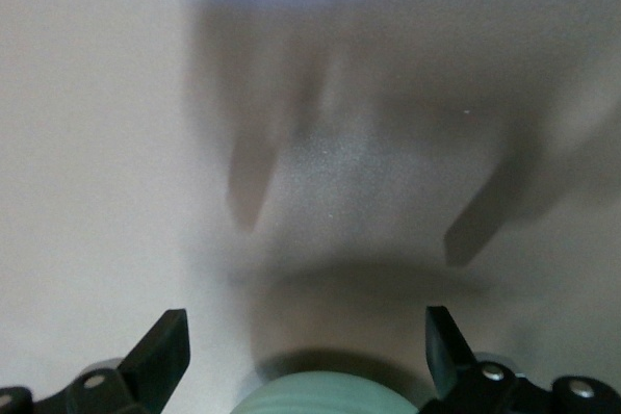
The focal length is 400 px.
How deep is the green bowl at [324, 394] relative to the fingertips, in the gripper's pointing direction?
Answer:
0.014 meters or so.
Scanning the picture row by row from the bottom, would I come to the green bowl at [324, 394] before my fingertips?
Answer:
Yes.
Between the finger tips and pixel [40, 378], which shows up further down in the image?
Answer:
Pixel [40, 378] is further down in the image.
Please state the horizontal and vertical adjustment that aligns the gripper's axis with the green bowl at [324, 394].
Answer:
Shift 0.006 meters right and 0.047 meters down.
